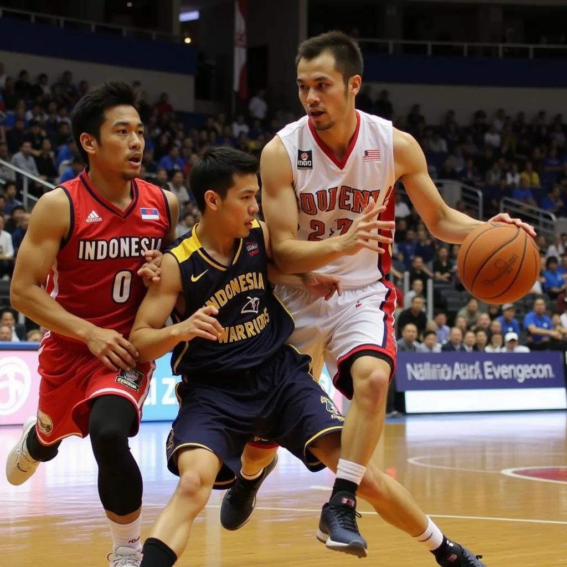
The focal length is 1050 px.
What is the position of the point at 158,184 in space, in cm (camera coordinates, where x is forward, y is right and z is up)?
(1703, -203, 161)

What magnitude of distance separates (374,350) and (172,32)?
70.8 ft

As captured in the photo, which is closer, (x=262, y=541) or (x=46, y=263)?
(x=46, y=263)

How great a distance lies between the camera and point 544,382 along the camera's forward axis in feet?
53.0

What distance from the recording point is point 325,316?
5094mm

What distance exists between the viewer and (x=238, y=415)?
15.0 ft

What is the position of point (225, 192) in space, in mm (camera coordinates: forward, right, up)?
(4676, -260, 405)

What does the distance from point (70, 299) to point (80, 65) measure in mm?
18633

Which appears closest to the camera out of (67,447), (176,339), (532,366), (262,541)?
(176,339)

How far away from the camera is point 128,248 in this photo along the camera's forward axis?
486 centimetres

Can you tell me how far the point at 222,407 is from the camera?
4.57m

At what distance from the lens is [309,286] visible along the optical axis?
498cm

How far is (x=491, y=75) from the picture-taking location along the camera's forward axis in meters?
28.0

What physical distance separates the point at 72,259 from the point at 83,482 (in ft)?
12.2

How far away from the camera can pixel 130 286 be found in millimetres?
4875

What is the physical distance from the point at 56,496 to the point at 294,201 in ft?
11.3

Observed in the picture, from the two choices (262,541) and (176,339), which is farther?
(262,541)

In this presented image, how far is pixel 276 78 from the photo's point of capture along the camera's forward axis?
2698 centimetres

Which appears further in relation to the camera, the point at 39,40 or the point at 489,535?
the point at 39,40

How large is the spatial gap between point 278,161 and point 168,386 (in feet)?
26.5

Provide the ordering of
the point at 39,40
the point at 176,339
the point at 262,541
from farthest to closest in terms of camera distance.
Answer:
1. the point at 39,40
2. the point at 262,541
3. the point at 176,339

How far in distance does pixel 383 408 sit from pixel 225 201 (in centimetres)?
117

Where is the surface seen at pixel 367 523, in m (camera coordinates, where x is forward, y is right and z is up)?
(6.43, 0.52, -1.47)
